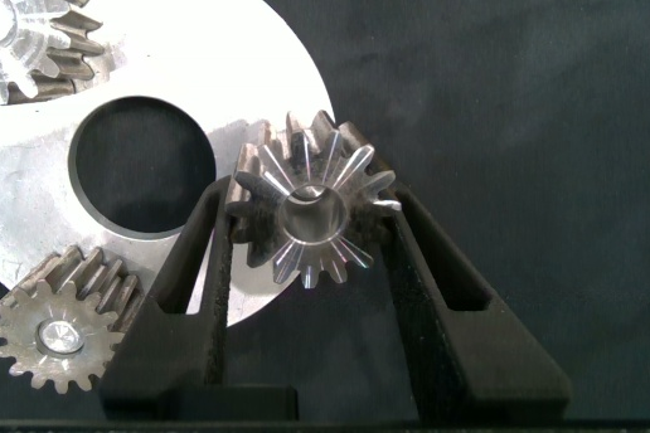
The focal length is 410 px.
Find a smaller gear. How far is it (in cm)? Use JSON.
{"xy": [67, 311], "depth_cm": 12.4}
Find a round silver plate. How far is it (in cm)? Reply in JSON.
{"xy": [207, 53], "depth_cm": 12.4}
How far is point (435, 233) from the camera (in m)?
0.093
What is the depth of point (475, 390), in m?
0.062
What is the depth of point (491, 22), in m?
0.137
